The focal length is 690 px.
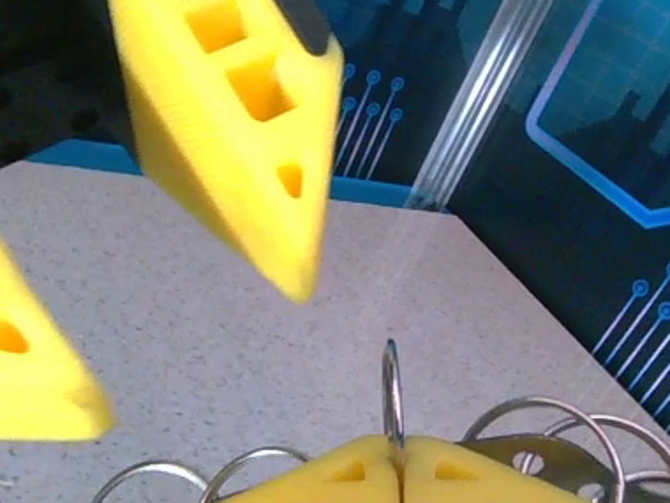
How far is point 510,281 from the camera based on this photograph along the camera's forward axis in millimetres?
795

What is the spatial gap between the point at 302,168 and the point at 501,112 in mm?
811

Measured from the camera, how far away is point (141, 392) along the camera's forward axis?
0.448 meters

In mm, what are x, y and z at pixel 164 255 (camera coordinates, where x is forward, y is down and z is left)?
(579, 2, 138)

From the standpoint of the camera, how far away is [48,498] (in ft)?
1.199

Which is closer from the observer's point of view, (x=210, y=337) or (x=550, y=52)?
(x=210, y=337)

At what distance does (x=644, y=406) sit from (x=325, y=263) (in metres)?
0.356

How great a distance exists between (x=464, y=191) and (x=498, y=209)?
66 mm

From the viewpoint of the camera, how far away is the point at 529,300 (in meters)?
0.775

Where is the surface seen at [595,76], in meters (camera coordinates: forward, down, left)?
(0.754, -0.198, -0.296)

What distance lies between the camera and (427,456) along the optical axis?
84 millimetres

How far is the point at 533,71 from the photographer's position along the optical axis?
0.830 meters

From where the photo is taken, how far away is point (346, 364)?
1.804 ft

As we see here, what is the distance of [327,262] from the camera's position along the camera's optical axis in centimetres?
67.3

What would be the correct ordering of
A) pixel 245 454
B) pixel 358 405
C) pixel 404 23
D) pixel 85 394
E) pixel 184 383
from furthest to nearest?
pixel 404 23 → pixel 358 405 → pixel 184 383 → pixel 245 454 → pixel 85 394

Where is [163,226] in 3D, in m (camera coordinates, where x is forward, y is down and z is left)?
(0.613, -0.022, 0.148)

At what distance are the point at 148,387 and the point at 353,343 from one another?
18.2 centimetres

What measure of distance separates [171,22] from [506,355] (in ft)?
1.959

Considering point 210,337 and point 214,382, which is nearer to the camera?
point 214,382

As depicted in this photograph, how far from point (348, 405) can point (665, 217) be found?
1.298 feet

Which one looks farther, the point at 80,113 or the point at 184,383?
the point at 184,383

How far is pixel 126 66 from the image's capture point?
127 millimetres

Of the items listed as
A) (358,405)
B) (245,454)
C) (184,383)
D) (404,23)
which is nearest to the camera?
(245,454)
